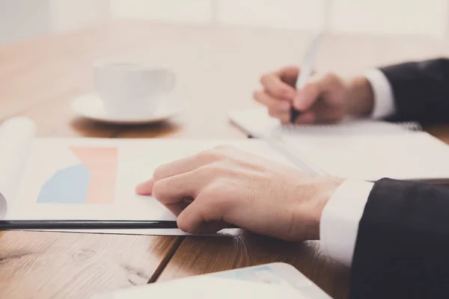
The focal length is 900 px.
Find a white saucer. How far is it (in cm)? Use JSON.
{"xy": [100, 114], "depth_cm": 104.1}
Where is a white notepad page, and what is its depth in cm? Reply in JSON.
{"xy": [275, 128], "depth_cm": 105.2}
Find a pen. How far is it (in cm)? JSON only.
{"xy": [306, 69], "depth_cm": 110.1}
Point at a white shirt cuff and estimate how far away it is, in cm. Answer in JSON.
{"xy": [343, 220], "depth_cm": 74.3}
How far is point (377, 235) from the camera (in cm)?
72.2
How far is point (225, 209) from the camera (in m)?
0.765
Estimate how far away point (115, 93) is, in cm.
103.9
